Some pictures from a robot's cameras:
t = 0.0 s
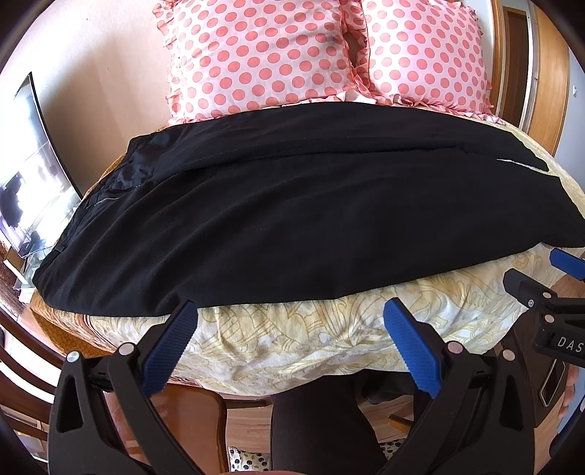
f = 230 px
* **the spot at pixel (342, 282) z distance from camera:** 14 centimeters
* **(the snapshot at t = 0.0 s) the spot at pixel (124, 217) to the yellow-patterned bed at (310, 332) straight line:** 22 centimeters
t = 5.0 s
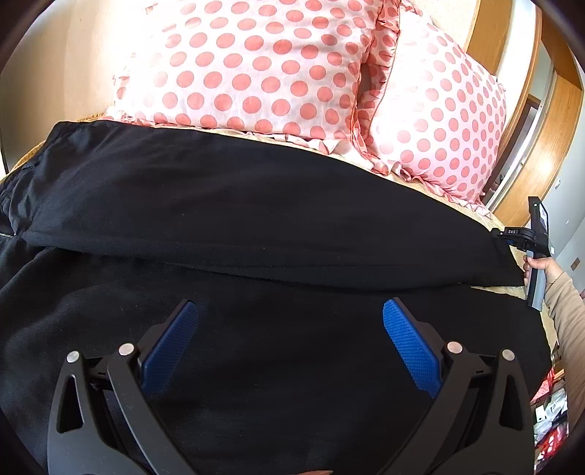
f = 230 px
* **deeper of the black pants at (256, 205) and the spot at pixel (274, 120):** The spot at pixel (274, 120)
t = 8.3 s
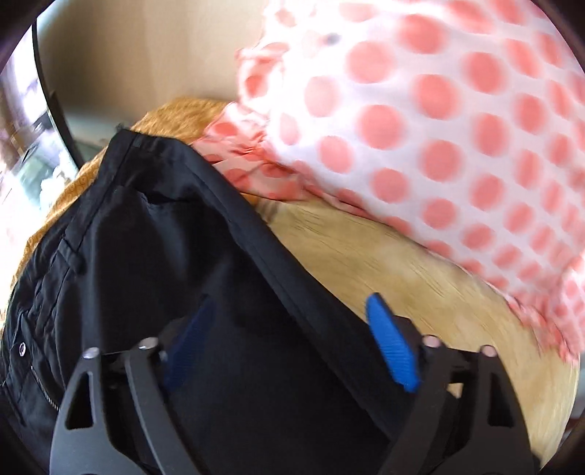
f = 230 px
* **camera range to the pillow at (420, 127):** 11 centimeters
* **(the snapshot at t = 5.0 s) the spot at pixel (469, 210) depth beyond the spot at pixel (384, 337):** 29 centimeters
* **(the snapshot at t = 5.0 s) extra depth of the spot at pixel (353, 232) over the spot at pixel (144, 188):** 5 centimeters
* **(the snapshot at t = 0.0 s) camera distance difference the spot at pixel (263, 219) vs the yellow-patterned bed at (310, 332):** 6 centimeters
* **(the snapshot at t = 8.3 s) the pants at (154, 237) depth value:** 13 centimeters
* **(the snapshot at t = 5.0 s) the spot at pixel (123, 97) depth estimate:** 28 centimeters
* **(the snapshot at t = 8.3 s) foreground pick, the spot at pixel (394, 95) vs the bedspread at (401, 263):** The spot at pixel (394, 95)
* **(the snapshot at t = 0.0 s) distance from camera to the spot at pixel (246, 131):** 32 centimeters
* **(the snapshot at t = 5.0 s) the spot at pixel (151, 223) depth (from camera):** 13 centimeters
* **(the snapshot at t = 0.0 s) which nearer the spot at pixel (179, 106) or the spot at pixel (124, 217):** The spot at pixel (124, 217)
